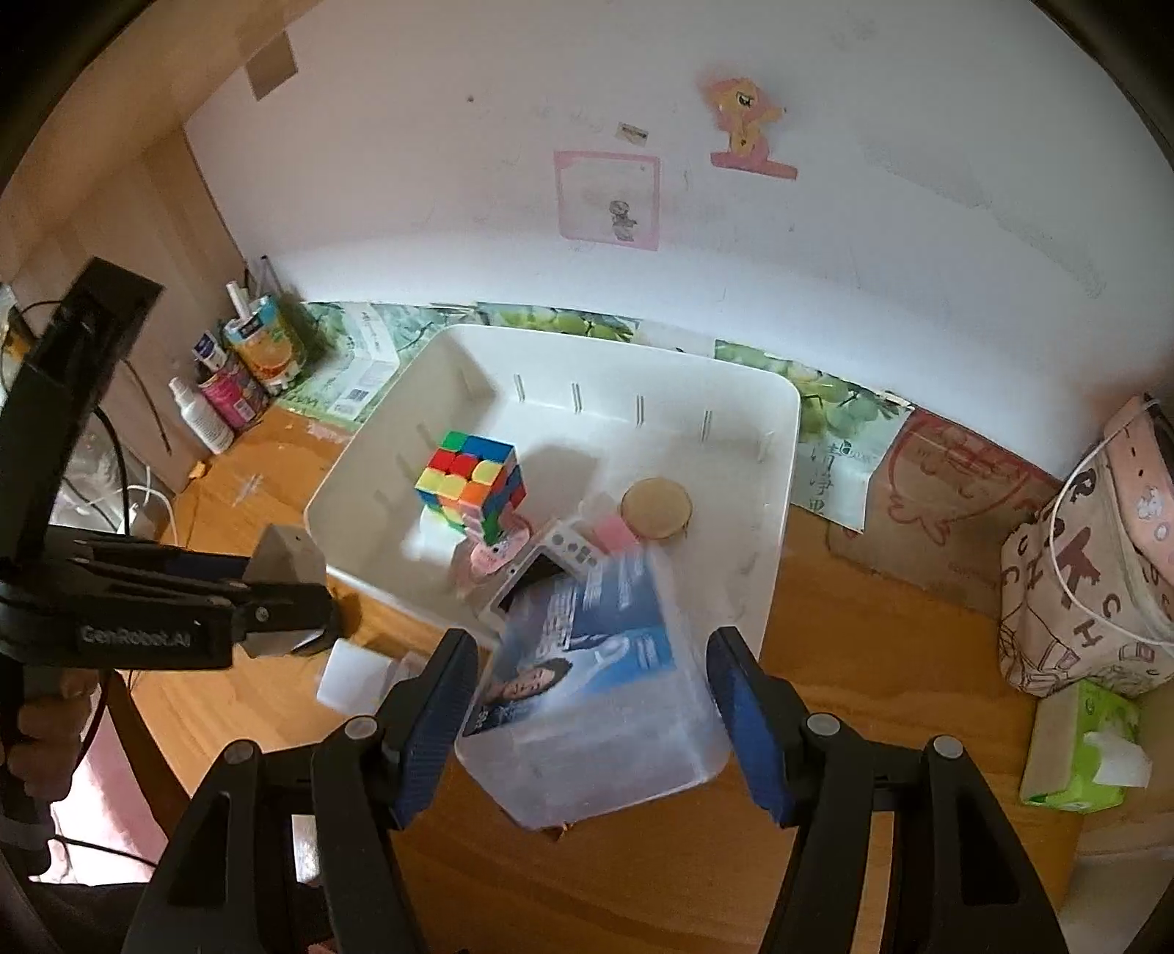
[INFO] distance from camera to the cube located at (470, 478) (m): 0.298
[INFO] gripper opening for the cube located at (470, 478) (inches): 2.9
